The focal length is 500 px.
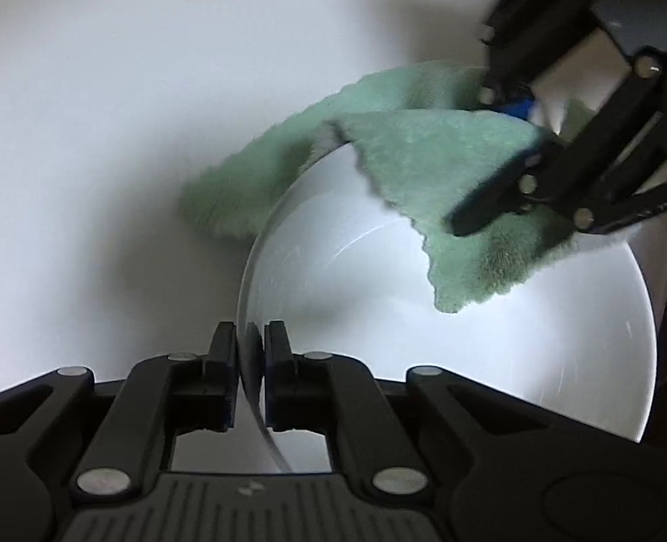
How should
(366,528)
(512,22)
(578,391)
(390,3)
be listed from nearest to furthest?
(366,528), (512,22), (578,391), (390,3)

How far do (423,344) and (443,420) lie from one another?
139mm

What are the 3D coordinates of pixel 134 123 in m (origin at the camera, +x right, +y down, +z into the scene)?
(-0.112, -0.083, 0.267)

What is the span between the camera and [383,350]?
216mm

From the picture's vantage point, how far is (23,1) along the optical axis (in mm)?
301

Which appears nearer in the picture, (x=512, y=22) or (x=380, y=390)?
(x=380, y=390)

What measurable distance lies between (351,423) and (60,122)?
0.877ft

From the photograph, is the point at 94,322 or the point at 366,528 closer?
the point at 366,528

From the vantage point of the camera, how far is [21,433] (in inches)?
2.60

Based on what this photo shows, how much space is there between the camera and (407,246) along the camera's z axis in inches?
8.30

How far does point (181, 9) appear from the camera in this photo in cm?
30.8

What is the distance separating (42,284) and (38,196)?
53 millimetres

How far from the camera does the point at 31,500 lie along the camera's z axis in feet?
0.17

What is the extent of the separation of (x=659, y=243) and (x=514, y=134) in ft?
0.59

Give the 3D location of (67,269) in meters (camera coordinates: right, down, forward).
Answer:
(-0.130, 0.001, 0.229)

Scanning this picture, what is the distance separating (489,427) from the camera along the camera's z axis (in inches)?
3.38

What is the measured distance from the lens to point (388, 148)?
0.18 metres

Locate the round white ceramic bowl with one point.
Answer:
[491,350]

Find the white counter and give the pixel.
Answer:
[19,114]
